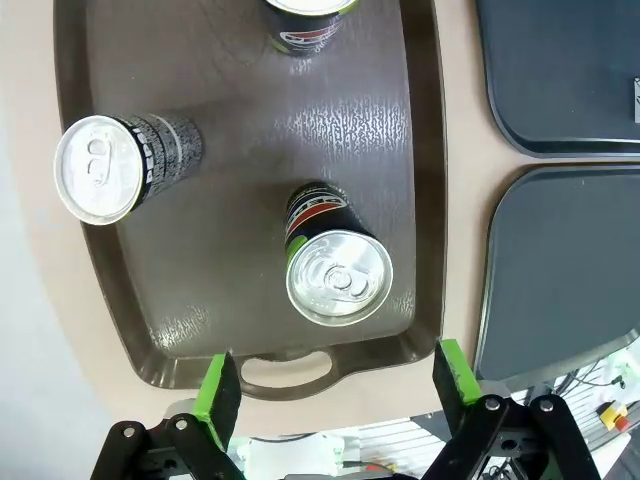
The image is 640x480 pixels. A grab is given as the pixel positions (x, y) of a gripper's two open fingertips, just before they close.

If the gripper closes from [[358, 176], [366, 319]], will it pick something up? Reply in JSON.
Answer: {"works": true}

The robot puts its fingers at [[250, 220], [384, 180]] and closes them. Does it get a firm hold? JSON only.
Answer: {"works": false, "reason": "slips"}

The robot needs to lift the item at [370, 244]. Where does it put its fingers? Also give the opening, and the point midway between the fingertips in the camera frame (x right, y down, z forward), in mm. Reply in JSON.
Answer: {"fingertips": [[270, 274], [397, 238]], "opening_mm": 73, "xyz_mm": [7, 6, 197]}

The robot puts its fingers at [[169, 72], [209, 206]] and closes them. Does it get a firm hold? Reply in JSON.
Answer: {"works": false, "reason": "slips"}

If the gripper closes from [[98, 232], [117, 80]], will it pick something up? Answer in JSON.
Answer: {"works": true}

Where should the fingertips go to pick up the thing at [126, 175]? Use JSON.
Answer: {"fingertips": [[104, 98], [142, 224]]}

